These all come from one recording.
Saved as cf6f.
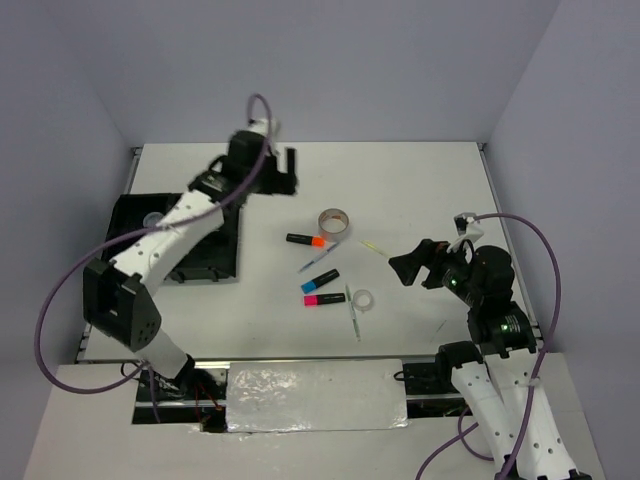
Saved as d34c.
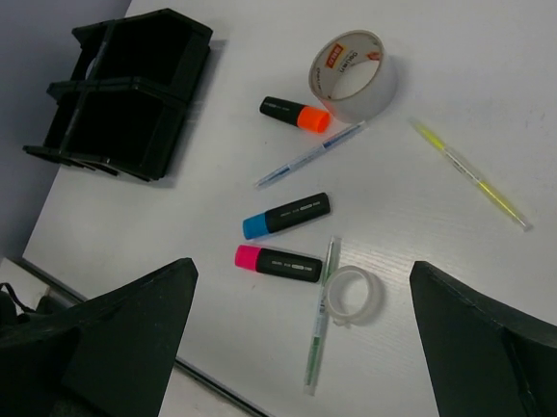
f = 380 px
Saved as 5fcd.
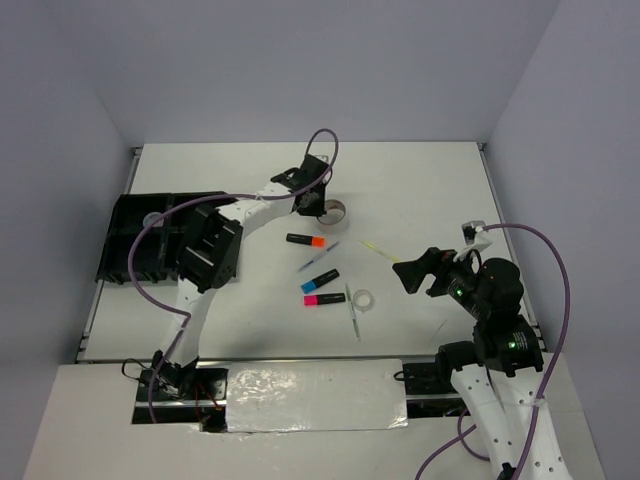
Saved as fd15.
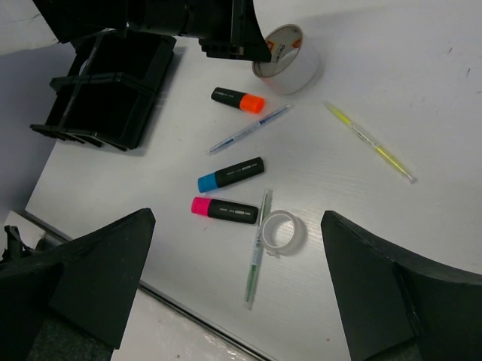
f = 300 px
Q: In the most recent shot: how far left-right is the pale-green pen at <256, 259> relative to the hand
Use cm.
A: 1.6 right
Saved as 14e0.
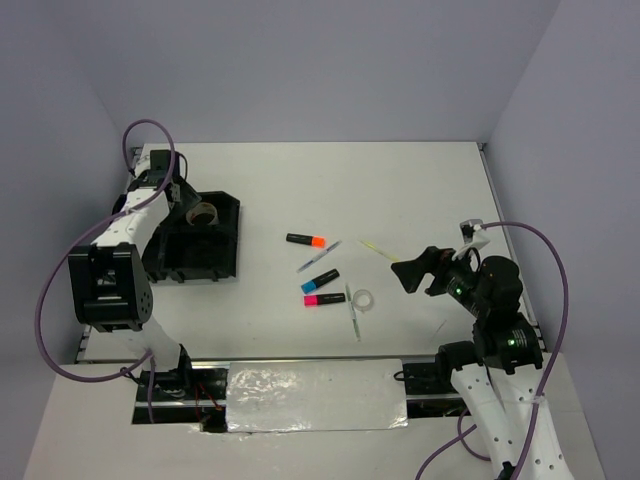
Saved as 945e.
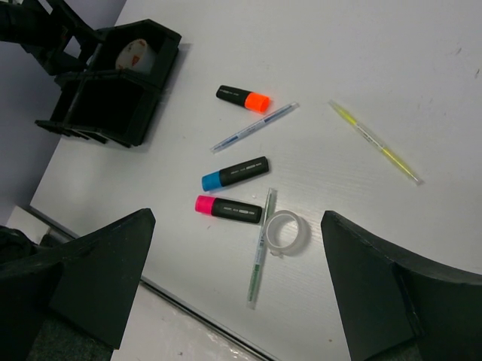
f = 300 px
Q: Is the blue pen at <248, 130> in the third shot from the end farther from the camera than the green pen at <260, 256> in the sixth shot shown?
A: yes
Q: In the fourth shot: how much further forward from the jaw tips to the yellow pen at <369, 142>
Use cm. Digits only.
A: 17.9
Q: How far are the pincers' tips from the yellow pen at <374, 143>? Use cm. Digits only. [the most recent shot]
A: 26.2
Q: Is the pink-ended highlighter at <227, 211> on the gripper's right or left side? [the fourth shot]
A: left
